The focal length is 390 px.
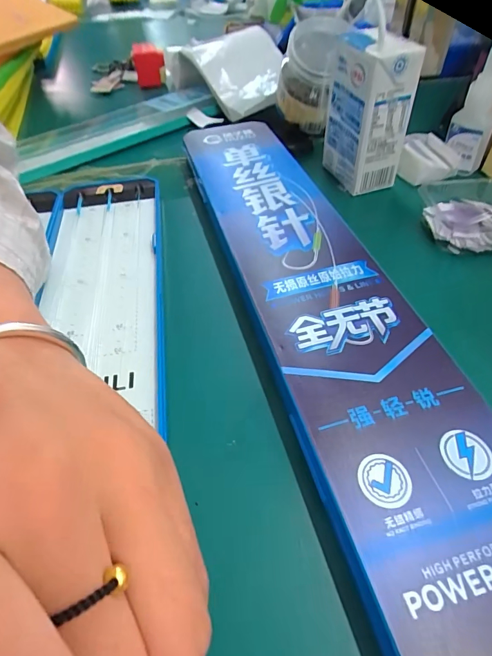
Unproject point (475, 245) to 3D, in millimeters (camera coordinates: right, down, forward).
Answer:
(170, -61, 289)

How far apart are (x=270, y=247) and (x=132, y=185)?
0.17 meters

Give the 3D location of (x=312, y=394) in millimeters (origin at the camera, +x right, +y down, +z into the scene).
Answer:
(33, 33, 193)

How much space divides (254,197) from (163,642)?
28.7cm

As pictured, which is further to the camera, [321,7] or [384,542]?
[321,7]

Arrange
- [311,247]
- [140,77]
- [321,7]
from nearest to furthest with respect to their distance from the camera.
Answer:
1. [311,247]
2. [321,7]
3. [140,77]

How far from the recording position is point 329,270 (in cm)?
24.8

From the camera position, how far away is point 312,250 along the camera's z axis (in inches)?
10.35

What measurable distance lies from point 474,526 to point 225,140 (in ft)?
1.21

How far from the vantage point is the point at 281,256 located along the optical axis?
260mm

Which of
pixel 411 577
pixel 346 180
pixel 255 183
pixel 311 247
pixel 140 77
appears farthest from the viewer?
pixel 140 77

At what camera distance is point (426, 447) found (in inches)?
6.67

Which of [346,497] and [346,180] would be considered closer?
[346,497]

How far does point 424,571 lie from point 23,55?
0.60 metres

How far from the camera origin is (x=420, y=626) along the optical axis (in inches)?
5.10

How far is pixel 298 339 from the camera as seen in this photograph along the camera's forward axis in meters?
0.21

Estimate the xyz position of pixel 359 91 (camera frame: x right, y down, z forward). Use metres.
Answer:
(0.089, -0.185, 0.306)

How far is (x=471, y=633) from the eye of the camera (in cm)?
12.7

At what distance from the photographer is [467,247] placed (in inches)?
11.44

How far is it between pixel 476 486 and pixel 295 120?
15.66 inches

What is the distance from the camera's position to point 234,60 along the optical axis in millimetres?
506

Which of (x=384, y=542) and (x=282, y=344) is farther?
(x=282, y=344)
